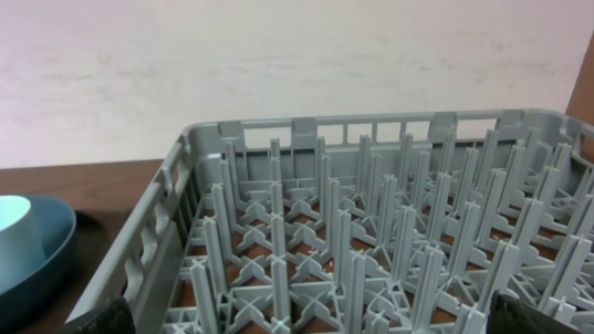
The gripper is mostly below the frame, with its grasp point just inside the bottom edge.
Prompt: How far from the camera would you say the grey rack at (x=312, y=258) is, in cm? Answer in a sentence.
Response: The depth is 34.7 centimetres.

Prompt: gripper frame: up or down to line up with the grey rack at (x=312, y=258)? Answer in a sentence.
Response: Move down.

